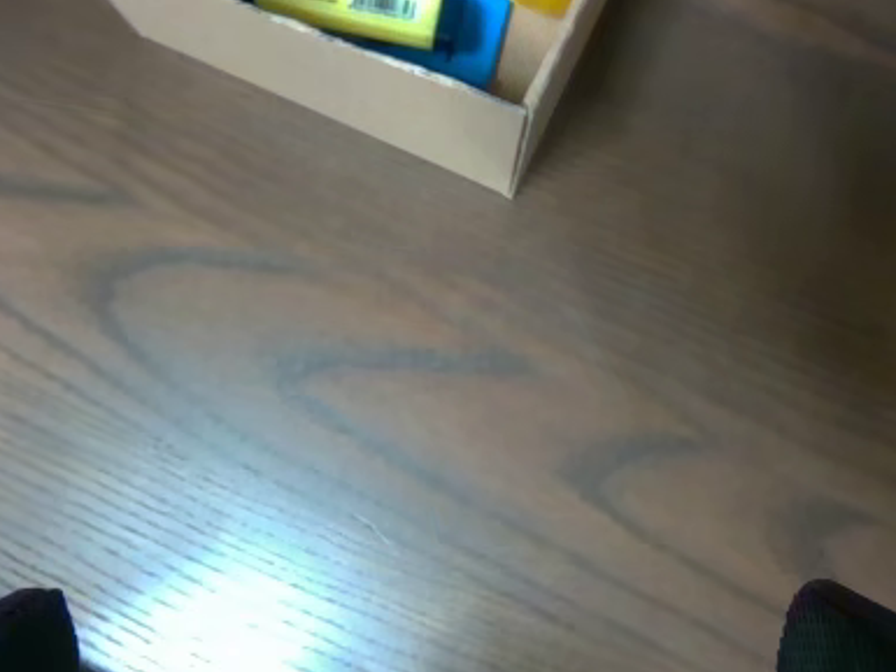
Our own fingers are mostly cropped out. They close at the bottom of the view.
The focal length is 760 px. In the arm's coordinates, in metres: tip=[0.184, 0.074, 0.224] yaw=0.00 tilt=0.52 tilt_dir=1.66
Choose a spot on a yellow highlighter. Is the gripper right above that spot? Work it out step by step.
Yellow highlighter: pixel (357, 3)
Spot straight below the gripper: (448, 492)
Error right in the image ≈ -0.036 m
Error up in the image ≈ 0.199 m
Image right, in the arm's axes = (cos(yaw), sin(yaw)) = (cos(0.00), sin(0.00)) = (1.000, 0.000)
Image up, in the arm's axes = (-sin(yaw), cos(yaw)) = (0.000, 1.000)
Move = error right * image right + error up * image up = -0.036 * (1.000, 0.000) + 0.199 * (0.000, 1.000) = (-0.036, 0.199) m
Target = tip + move = (0.184, 0.074) + (-0.036, 0.199) = (0.148, 0.273) m
Length of the move = sqrt((-0.036)^2 + 0.199^2) = 0.202 m
Lined up (within 0.02 m)? 0.202 >= 0.02, so no
